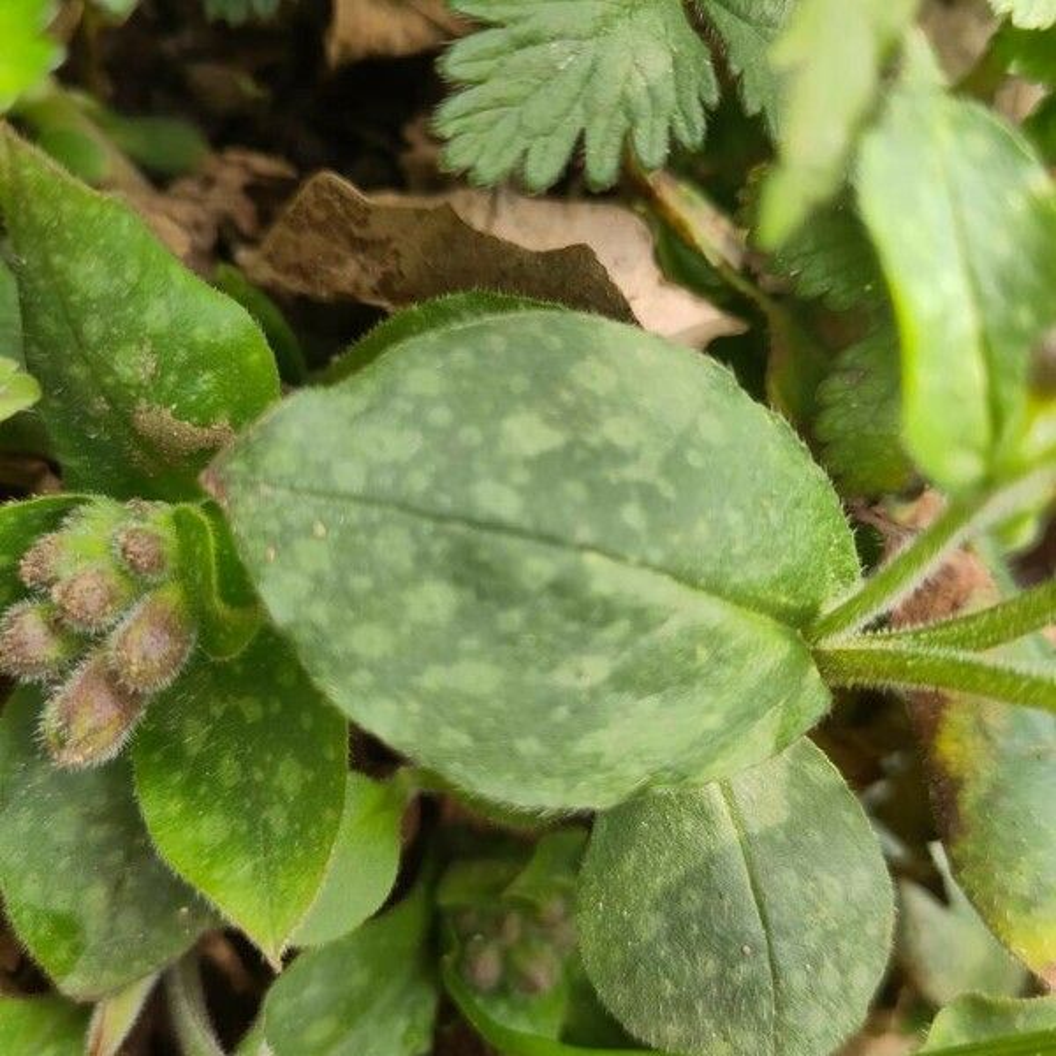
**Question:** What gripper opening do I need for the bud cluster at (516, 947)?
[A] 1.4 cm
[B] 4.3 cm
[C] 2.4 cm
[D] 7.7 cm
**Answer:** A

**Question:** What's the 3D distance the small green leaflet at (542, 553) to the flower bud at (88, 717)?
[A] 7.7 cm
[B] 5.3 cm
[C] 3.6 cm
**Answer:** B

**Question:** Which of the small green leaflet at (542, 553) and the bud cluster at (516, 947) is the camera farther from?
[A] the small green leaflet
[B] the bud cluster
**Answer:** B

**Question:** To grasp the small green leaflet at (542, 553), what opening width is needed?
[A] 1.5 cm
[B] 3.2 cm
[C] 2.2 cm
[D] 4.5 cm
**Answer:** D

